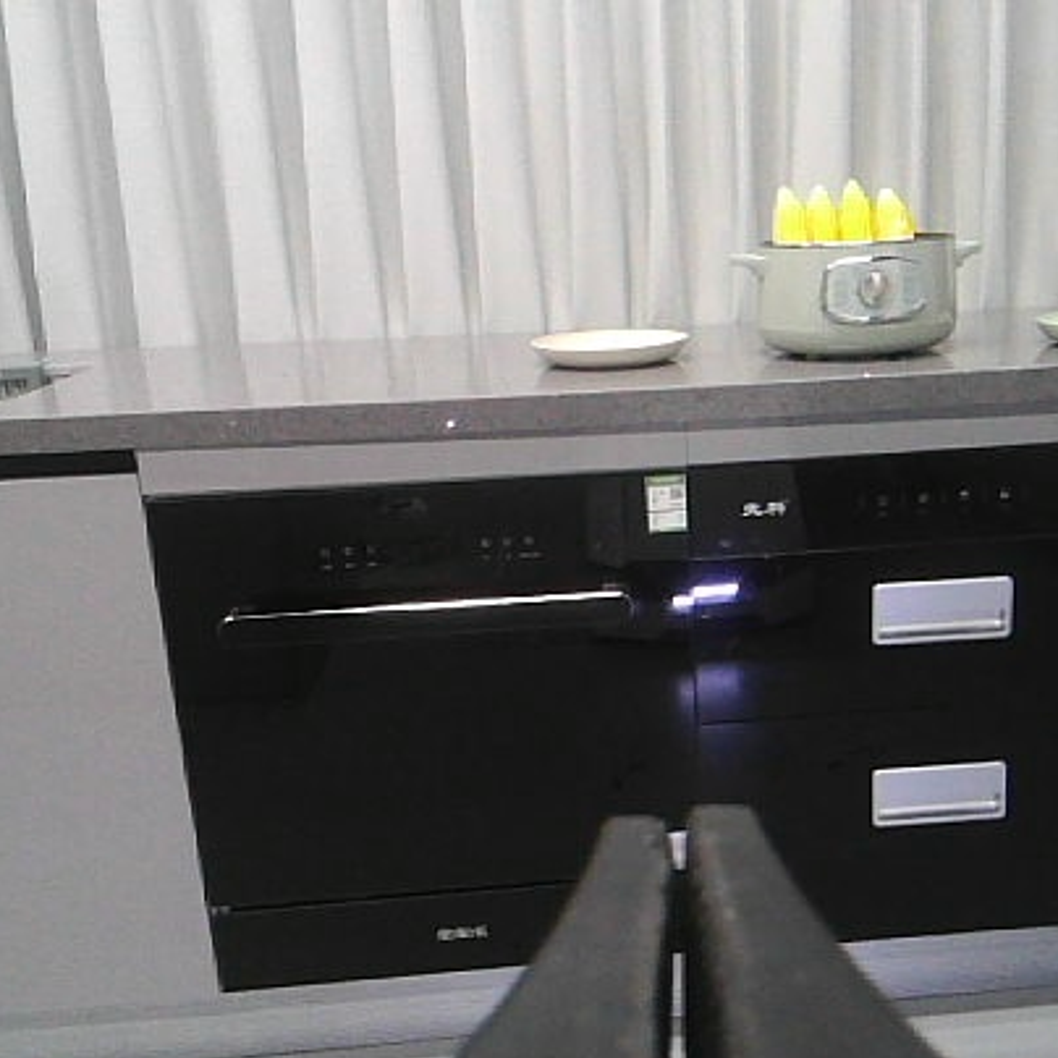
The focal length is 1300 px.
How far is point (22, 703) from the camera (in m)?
1.449
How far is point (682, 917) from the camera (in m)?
0.101
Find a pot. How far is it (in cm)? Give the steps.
Position in the image: (873, 299)
Opposite edges: (854, 244), (862, 353)
Size in the image = √((862 - 854)² + (353 - 244)²) = 109 px
Real size ≈ 12.3 cm
Distance = focal length × real size / size in the image = 1300 × 12.3 / 109 = 146.7 cm
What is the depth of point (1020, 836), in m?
1.620
